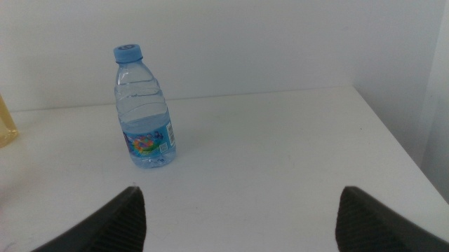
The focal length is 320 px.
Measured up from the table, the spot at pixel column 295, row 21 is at 14 centimeters.
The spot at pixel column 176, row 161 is 0 centimeters above the table.
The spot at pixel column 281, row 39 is 11 centimeters above the table.
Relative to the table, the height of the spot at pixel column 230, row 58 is 8 centimeters.
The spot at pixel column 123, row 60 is 15 centimeters above the table.
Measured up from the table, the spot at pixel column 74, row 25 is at 16 centimeters.
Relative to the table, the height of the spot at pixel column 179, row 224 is 0 centimeters.
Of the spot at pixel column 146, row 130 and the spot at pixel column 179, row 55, the spot at pixel column 146, row 130 is lower.
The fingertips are 17 centimeters off the table.
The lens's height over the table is 26 centimeters.
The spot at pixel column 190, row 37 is 12 centimeters above the table.
